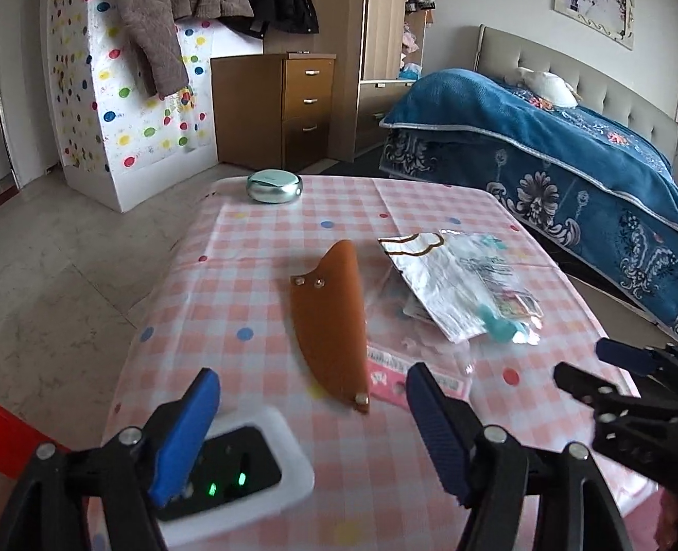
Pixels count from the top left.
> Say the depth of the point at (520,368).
Approx. 0.206 metres.
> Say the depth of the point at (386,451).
Approx. 0.154 metres.
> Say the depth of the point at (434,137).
Approx. 0.524 metres.
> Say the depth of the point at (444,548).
Approx. 0.110 metres.
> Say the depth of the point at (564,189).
Approx. 0.471 metres.
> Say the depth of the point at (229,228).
Approx. 0.310 metres.
